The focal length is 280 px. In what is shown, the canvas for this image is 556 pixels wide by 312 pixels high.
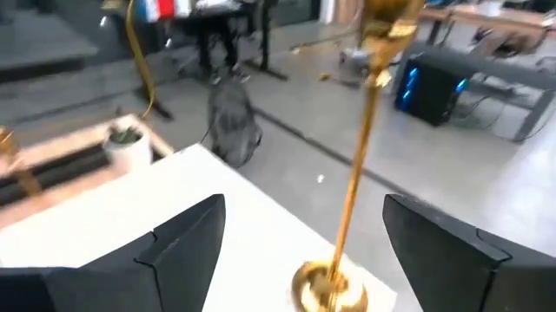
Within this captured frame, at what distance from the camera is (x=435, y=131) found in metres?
2.508

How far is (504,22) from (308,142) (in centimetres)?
170.3

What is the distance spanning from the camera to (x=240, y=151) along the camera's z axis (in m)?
1.839

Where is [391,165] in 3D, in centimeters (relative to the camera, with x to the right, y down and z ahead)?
(81.3, 6.0, 209.4)

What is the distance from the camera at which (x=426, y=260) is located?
0.265 feet

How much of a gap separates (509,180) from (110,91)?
3616mm

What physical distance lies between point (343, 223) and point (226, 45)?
10.322ft

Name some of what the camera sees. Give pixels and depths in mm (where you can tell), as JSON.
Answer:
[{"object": "white rack", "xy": [234, 225], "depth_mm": 303}, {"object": "gold candle stick holder", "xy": [352, 186]}]

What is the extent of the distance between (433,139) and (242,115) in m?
1.671

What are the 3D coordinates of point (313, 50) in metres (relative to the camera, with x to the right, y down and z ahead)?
(0.456, -1.604, 4.201)

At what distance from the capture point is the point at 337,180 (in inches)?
76.09

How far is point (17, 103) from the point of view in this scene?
8.441 feet

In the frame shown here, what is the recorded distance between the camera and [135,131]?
585 mm

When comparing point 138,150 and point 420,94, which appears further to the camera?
point 420,94

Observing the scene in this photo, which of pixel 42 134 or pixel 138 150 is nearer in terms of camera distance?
pixel 138 150

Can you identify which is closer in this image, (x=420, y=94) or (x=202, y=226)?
(x=202, y=226)

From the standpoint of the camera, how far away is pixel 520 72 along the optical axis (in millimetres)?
2206

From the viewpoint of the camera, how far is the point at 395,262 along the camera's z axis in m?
1.442
